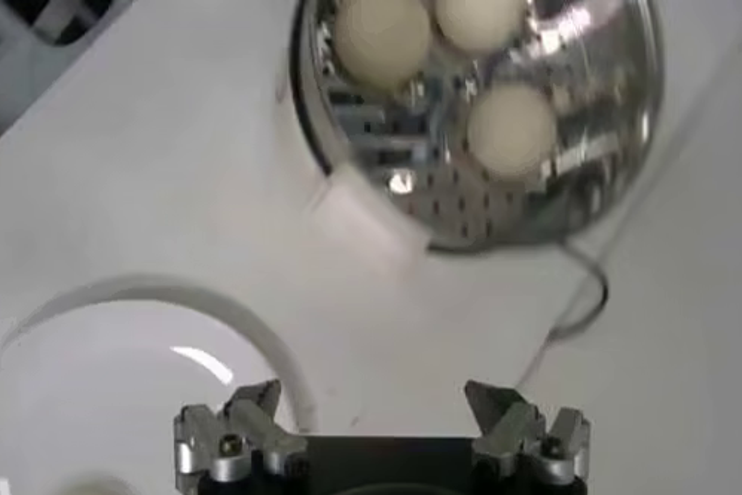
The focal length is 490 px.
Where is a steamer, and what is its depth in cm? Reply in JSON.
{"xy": [585, 165], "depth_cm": 40.8}
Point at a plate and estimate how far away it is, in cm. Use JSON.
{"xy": [51, 358], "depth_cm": 45.1}
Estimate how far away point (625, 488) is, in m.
0.586
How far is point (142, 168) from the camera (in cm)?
48.0
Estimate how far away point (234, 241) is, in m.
0.505
